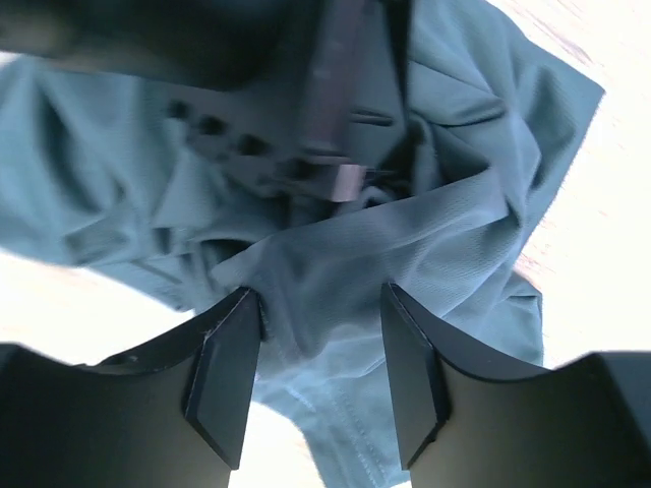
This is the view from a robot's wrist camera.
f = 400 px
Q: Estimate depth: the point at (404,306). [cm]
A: roughly 11.4 centimetres
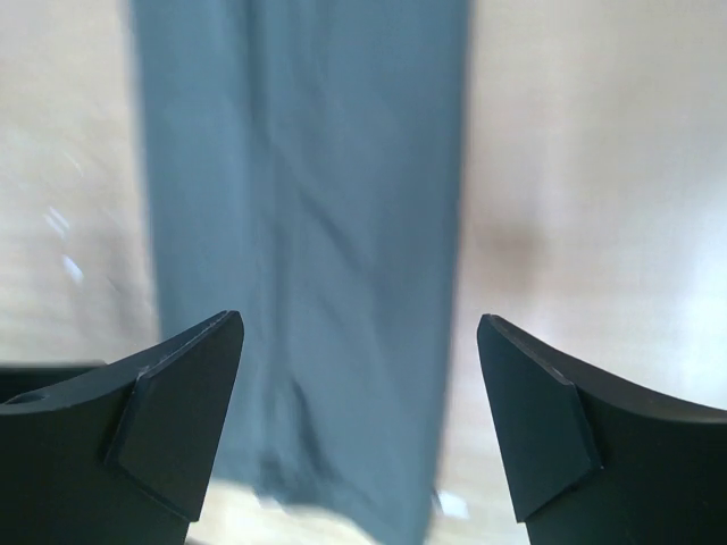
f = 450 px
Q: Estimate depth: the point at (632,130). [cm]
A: roughly 19.1 centimetres
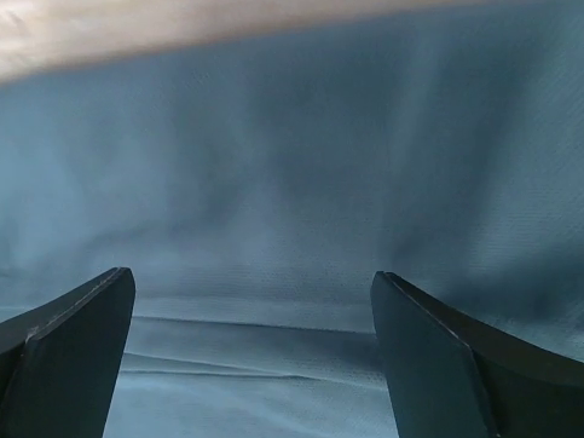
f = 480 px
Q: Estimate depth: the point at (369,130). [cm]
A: roughly 14.3 centimetres
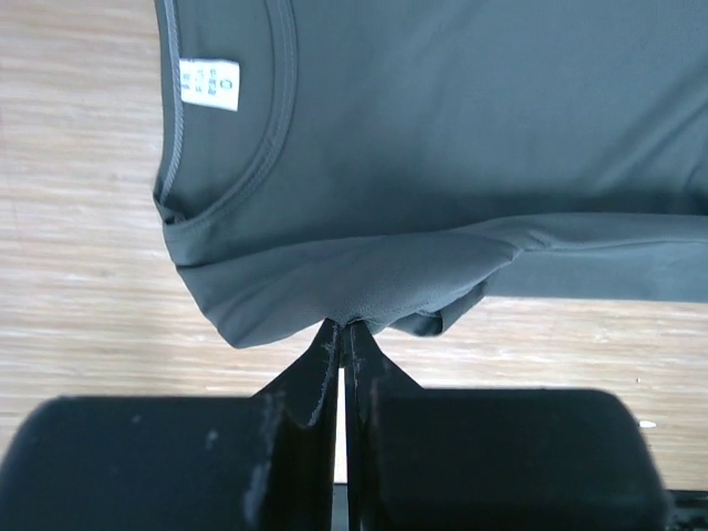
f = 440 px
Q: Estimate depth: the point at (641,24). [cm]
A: roughly 22.8 centimetres
